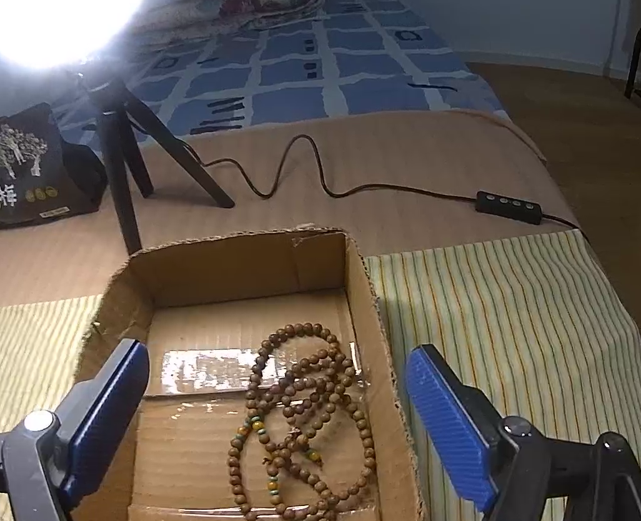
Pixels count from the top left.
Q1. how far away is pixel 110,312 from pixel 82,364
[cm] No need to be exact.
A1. 5 cm

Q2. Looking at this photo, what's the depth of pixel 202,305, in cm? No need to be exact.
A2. 29 cm

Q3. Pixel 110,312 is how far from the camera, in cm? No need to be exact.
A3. 23 cm

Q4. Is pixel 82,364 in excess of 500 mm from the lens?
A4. nope

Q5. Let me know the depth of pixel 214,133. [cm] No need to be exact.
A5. 50 cm

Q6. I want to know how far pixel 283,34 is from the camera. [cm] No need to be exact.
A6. 83 cm

